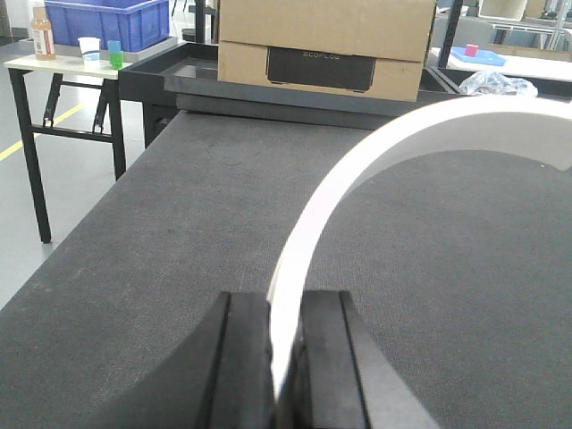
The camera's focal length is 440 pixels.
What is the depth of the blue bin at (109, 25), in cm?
169.2
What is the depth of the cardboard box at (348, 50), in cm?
97.2
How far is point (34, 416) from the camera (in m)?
0.357
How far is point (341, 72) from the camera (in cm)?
101.3
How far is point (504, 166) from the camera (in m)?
0.910
